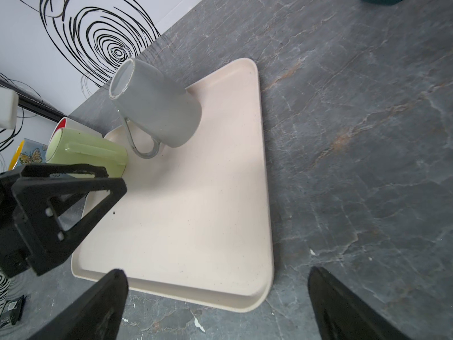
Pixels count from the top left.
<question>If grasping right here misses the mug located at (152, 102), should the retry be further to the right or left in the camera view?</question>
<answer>left</answer>
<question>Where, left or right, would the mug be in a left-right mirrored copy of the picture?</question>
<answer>right</answer>
